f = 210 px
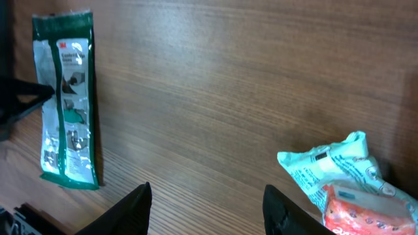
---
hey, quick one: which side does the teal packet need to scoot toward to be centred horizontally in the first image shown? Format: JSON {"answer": "right"}
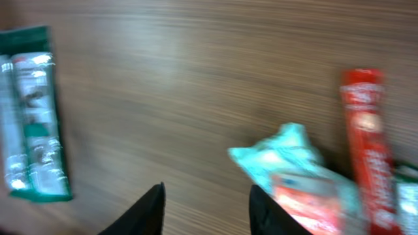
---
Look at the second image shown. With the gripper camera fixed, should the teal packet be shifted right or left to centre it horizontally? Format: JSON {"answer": "right"}
